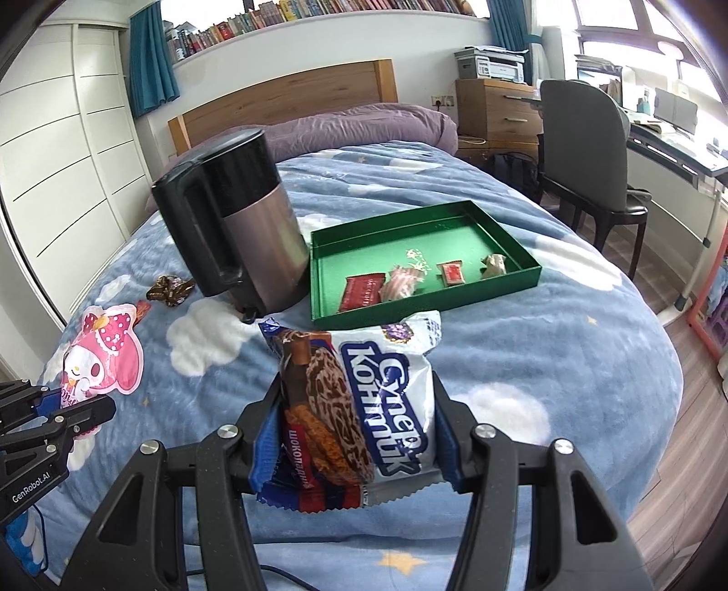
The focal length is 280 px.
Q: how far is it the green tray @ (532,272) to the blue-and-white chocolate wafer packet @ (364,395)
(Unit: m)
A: 0.319
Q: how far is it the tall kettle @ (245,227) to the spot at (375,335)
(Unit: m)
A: 0.262
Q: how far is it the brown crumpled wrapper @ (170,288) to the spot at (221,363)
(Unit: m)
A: 0.197
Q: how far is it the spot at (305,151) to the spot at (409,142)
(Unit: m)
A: 0.462
